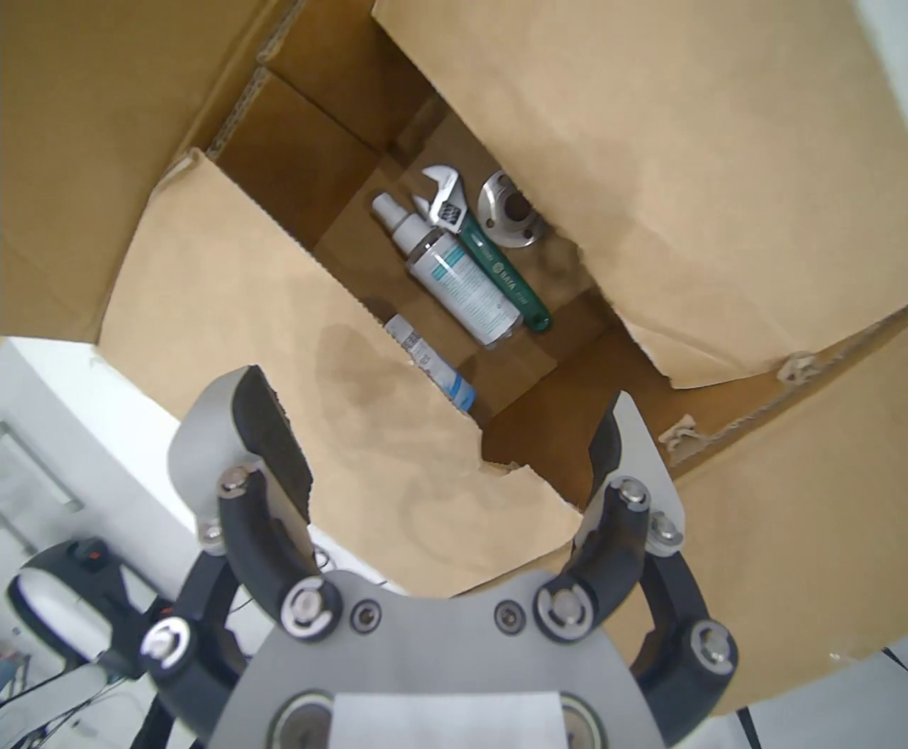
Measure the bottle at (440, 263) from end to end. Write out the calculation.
Physical size ≈ 14.6 cm
Edge pixels: (375, 197), (510, 334)
Apparent size = √((510 - 375)² + (334 - 197)²) = 192 px
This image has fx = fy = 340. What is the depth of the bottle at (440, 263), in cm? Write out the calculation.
Distance from the camera = focal length · physical size / apparent size = 340 · 14.6 / 192 = 25.9 cm
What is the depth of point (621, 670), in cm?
5.1
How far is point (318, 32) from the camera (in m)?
0.128
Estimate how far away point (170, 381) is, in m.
0.159
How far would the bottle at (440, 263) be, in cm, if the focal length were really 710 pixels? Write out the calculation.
Distance from the camera = focal length · physical size / apparent size = 710 · 14.6 / 192 = 54.0 cm
